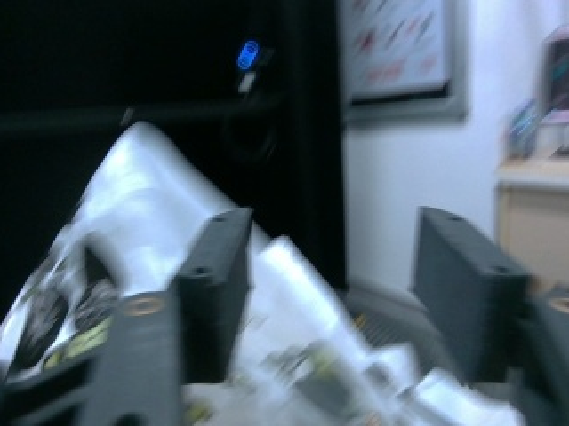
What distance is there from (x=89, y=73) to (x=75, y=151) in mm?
251

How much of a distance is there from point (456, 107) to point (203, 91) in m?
0.95

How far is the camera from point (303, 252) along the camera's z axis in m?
1.76

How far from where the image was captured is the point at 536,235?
134.5 cm

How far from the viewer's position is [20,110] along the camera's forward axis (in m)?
1.15

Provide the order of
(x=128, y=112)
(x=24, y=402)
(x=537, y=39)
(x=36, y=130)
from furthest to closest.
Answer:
1. (x=537, y=39)
2. (x=128, y=112)
3. (x=36, y=130)
4. (x=24, y=402)

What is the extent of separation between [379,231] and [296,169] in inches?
21.02

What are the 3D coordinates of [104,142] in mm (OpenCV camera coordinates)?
(-594, -232, 1299)

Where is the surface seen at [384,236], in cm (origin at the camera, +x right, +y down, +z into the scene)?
(48.9, 11.6, 185.6)

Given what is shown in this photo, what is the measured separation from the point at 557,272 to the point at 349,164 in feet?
3.25

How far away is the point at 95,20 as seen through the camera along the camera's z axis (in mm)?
1229

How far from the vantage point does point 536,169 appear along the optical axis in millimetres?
1295

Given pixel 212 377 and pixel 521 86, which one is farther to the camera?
pixel 521 86

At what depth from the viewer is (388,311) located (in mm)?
1889

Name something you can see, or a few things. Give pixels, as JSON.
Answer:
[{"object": "bag", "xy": [139, 233]}]

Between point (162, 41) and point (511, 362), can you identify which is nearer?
point (511, 362)

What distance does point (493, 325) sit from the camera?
0.08m

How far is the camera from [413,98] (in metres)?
1.55
